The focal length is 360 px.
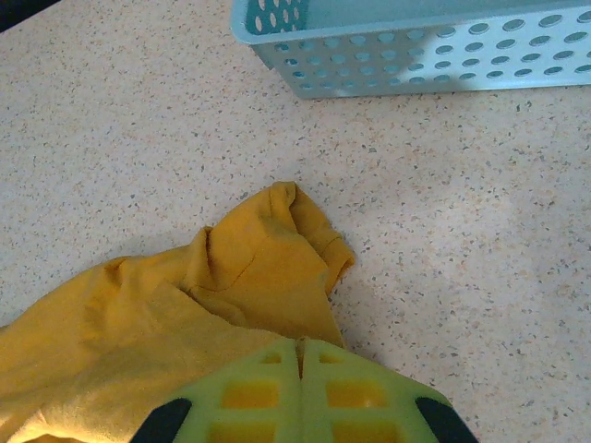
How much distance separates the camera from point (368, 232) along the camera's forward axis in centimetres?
24.5

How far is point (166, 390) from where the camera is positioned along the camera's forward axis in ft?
0.726

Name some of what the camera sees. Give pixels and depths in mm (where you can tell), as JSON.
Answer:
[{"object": "basket", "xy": [416, 55], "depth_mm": 200}, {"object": "mustard t-shirt", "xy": [138, 323]}]

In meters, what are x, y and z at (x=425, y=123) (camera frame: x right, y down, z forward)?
(0.087, -0.070, 0.245)

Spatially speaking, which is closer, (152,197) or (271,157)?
(271,157)

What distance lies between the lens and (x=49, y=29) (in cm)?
39.1

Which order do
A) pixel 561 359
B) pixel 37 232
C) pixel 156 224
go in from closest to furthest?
pixel 561 359 → pixel 156 224 → pixel 37 232

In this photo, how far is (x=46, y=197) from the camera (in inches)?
13.69

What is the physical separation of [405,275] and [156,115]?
9.89 inches

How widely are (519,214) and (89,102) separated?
1.255 ft

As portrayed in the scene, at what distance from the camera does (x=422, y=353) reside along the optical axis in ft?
0.727

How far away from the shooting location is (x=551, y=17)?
0.532 ft

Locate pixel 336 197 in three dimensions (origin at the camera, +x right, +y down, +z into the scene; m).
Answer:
(0.028, -0.020, 0.256)

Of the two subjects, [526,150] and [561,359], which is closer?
[561,359]

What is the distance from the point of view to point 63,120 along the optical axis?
359mm

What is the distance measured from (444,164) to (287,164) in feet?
0.361

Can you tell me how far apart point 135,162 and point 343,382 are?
0.999ft

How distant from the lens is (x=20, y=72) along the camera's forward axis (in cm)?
39.4
